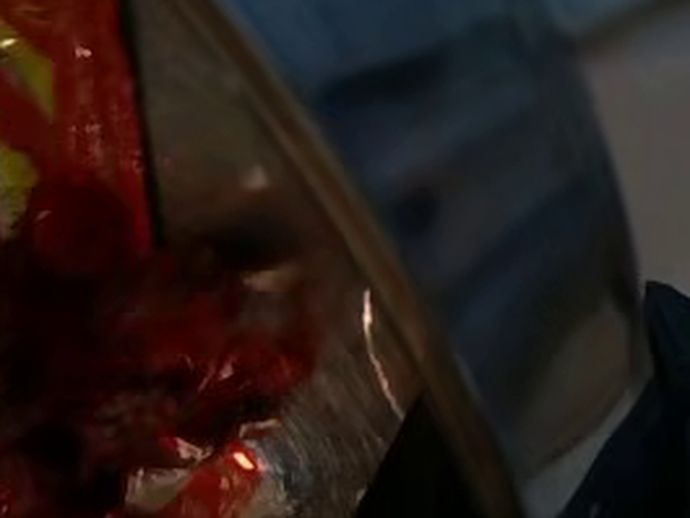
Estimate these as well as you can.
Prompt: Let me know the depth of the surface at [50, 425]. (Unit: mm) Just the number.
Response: 172

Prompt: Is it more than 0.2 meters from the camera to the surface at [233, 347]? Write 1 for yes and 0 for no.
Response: 0

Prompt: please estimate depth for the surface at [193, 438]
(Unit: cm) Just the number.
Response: 16

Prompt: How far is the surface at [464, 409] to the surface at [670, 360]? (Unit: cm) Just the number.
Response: 2

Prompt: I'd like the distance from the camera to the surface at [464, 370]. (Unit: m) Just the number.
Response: 0.07

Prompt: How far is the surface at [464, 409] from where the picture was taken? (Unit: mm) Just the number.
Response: 69

